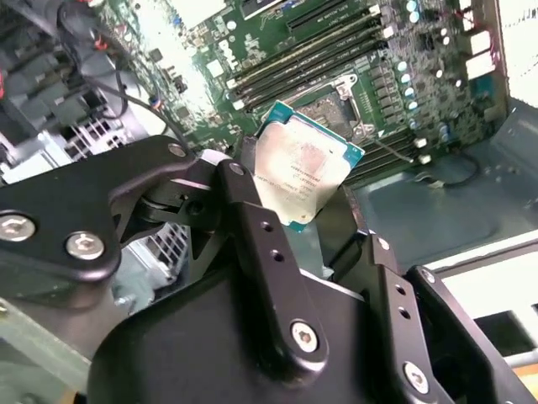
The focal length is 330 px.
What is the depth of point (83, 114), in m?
0.275
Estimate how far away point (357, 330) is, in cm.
8.4
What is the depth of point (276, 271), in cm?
7.6
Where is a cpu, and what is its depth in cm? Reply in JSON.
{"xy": [300, 172], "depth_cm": 15.1}
